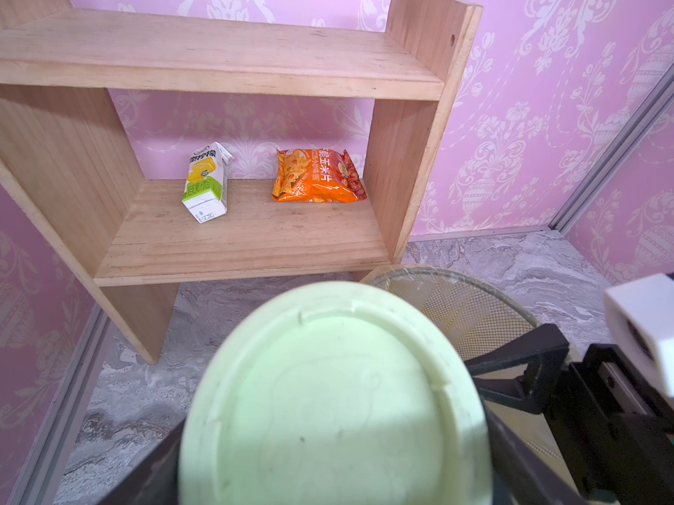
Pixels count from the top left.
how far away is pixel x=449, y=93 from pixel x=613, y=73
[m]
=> ~0.605m
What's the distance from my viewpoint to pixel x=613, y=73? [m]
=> ~0.573m
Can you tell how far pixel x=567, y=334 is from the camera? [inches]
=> ~23.6in
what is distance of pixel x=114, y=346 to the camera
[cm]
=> ~51.0cm
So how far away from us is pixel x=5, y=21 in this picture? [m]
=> ~0.244m
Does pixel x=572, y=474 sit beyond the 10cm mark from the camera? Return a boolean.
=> true
